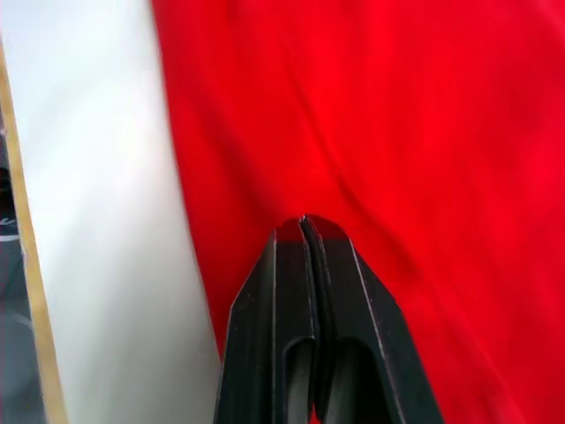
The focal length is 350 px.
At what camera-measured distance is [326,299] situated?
0.061m

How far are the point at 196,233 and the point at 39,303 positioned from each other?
5.3cm

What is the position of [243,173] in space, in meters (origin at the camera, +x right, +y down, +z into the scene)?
(-0.013, -0.012, 0.115)

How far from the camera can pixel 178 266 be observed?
114mm

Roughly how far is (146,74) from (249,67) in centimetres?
4.9

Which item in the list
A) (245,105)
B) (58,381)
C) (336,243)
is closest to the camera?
(336,243)

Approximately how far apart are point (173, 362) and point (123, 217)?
5.3cm

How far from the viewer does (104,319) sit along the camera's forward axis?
0.110 metres

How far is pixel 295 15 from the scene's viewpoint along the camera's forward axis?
0.463ft

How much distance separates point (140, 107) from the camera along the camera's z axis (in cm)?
14.1

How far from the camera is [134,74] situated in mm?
148

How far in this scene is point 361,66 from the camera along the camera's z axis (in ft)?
0.439

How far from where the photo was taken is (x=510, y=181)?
119mm

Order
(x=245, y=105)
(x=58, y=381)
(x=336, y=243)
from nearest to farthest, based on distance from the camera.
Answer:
(x=336, y=243)
(x=58, y=381)
(x=245, y=105)

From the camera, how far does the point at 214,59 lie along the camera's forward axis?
0.436 feet

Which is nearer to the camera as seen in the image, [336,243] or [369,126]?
[336,243]

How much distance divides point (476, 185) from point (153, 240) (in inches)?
4.43

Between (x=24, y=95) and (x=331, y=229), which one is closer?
(x=331, y=229)

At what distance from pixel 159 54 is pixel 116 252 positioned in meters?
0.090

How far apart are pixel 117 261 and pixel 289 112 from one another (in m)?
0.079

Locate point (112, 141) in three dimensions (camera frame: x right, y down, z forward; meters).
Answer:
(-0.067, -0.027, 0.135)

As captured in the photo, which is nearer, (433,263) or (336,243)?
(336,243)

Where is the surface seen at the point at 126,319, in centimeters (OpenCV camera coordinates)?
(-5.0, 3.5, 11.0)
